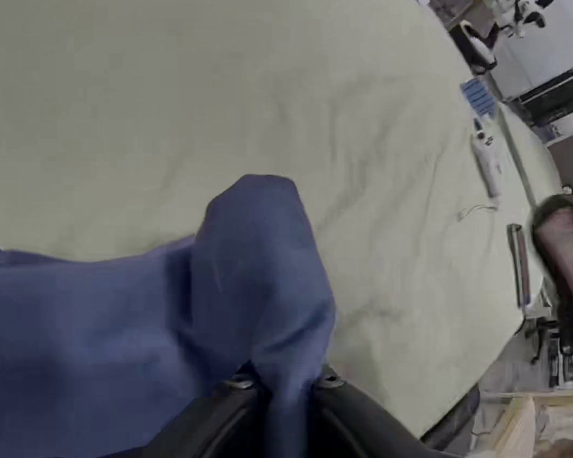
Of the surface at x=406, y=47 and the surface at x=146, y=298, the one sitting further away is the surface at x=406, y=47.
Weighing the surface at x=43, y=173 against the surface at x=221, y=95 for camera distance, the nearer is the surface at x=43, y=173.
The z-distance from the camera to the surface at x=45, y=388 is 10.2 centimeters.
